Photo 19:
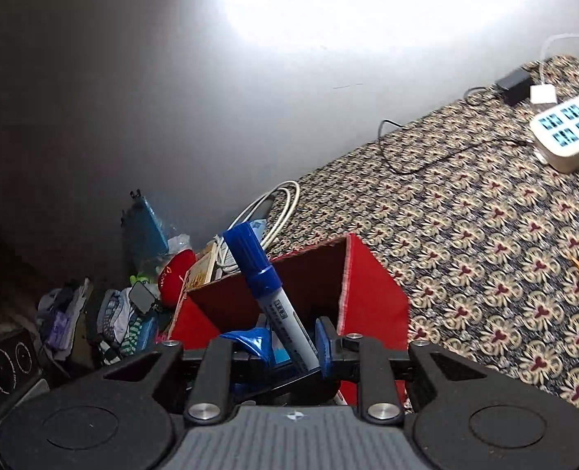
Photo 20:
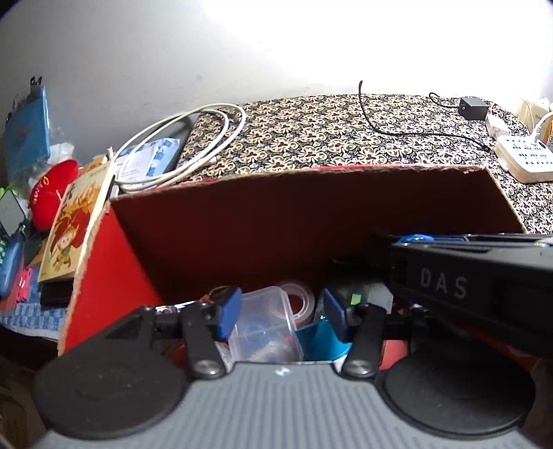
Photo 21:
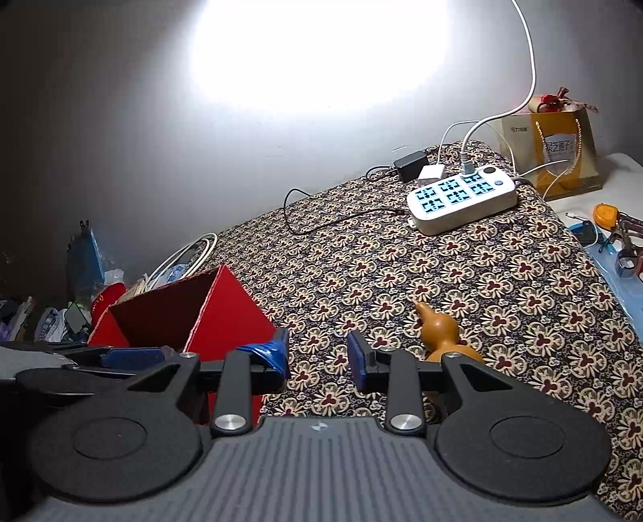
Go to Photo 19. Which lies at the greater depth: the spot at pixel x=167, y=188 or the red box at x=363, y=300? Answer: The spot at pixel x=167, y=188, I'd say.
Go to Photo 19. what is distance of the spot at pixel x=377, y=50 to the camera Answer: 46.7 cm or so.
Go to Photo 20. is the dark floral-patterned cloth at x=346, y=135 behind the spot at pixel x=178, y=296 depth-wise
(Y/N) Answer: Y
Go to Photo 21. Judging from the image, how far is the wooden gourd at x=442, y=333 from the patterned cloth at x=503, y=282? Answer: It's about 11.3 cm.
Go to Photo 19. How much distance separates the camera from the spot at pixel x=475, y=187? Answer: 34.6 cm.
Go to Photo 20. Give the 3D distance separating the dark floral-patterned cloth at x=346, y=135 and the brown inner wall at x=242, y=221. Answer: Just about 27.5 cm.
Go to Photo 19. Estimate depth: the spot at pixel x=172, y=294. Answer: Close to 74.3 cm.
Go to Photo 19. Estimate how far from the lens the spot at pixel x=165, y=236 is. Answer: That's 90.7 cm.
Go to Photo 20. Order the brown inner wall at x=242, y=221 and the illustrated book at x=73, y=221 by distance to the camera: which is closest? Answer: The brown inner wall is in front.
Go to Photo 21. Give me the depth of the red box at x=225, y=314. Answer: It's 31.5 cm away.
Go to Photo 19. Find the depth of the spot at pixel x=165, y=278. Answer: Approximately 78.0 cm.
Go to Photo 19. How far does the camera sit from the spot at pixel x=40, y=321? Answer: The depth is 89.9 cm.
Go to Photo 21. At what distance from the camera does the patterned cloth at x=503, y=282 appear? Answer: Roughly 29.7 cm from the viewpoint.
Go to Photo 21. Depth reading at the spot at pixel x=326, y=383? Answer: 30.9 cm or so.
